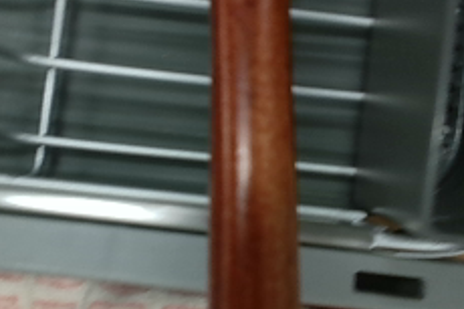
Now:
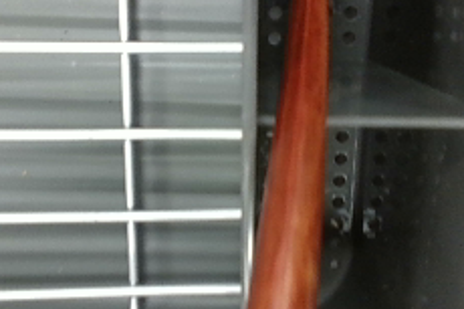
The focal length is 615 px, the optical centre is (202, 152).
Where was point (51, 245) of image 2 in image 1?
[176, 126]
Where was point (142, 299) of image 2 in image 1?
hidden
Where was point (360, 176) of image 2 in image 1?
out of view
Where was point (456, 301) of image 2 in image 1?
out of view
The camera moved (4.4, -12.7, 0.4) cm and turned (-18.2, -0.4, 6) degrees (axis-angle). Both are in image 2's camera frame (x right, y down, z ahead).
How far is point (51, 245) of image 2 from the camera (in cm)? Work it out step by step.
Match in image 1: (176, 126)
Lens distortion: small
Corrected for the turn = (176, 126) rotated by (18.2, 0.4, -6) degrees = (165, -76)
Parallax in y = -76 - 245 = -321 px
Pixels from centre = -76 - 152 = -228 px
Depth = (focal length * move down - pixels from centre * move ahead) / parallax = (615 * (-12.7) - (-228) * 0.4) / (-321) = (-7810.5 - (-91.2)) / (-321) = -7719.3 / (-321) = 24.0 cm
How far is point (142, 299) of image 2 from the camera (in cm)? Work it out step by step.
Match in image 1: hidden, so can't triangulate
Depth by eye ~ 24.1 cm
